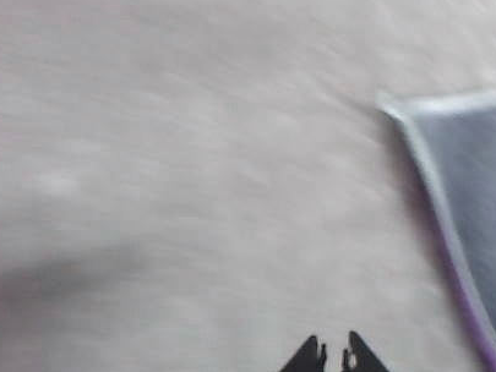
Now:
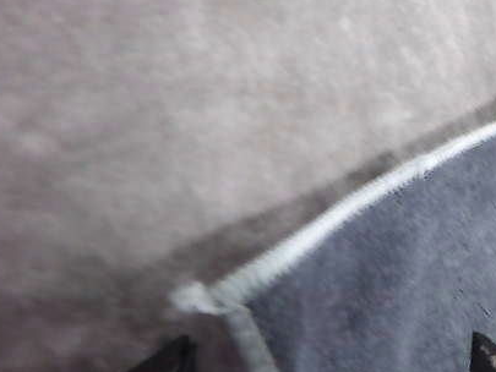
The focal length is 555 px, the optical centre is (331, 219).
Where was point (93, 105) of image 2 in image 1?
[348, 39]
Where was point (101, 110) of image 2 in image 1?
[351, 42]
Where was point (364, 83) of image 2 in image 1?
[470, 54]
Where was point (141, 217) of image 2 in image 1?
[365, 84]
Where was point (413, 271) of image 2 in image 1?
out of view
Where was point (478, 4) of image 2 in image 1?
out of view
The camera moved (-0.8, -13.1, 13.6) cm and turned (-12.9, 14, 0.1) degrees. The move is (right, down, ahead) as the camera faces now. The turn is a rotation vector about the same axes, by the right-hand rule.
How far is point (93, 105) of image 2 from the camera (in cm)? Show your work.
Match in image 1: (348, 39)
Lens distortion: small
Corrected for the turn = (348, 39) rotated by (12.9, -14, -0.1) degrees = (204, -120)
Shift in y = -120 − 105 = -225 px
Pixels from centre = -120 − 219 = -339 px
Depth = (focal length × move down − pixels from centre × move ahead) ÷ shift = (555 × (-13.1) − (-339) × 13.6) ÷ (-225) = (-7270.5 − (-4610.4)) ÷ (-225) = -2660.1 ÷ (-225) = 11.8 cm
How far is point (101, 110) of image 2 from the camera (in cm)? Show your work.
Match in image 1: (351, 42)
Lens distortion: small
Corrected for the turn = (351, 42) rotated by (12.9, -14, -0.1) degrees = (207, -116)
Shift in y = -116 − 110 = -226 px
Pixels from centre = -116 − 219 = -335 px
Depth = (focal length × move down − pixels from centre × move ahead) ÷ shift = (555 × (-13.1) − (-335) × 13.6) ÷ (-226) = (-7270.5 − (-4556)) ÷ (-226) = -2714.5 ÷ (-226) = 12.0 cm
